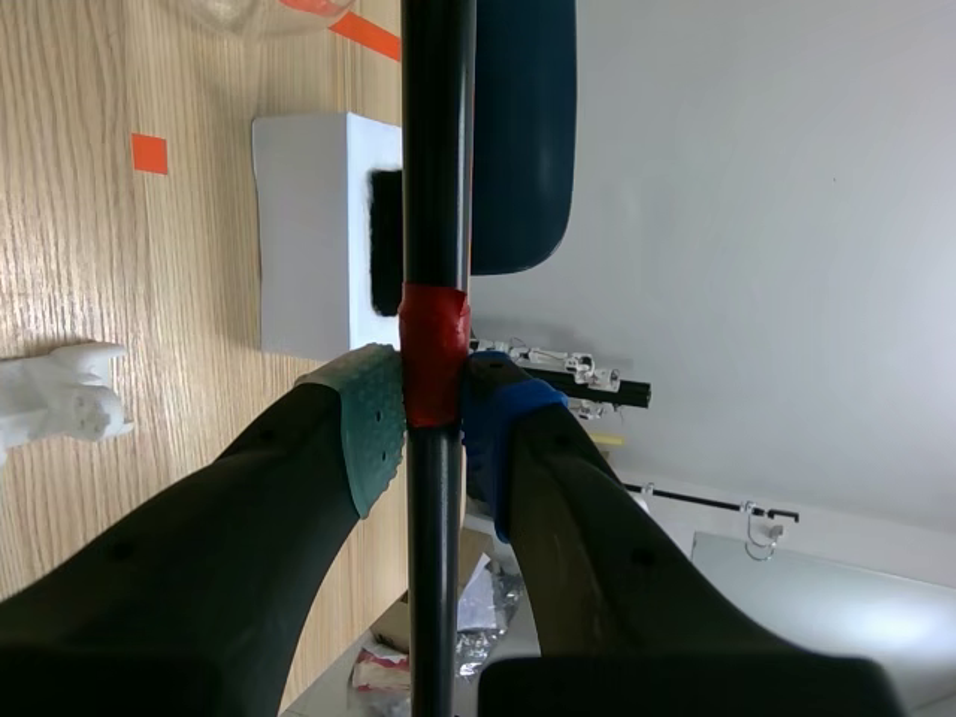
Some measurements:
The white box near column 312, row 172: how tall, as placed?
Approx. 7.8 centimetres.
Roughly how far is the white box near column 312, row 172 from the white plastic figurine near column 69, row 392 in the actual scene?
Approx. 18.2 centimetres.
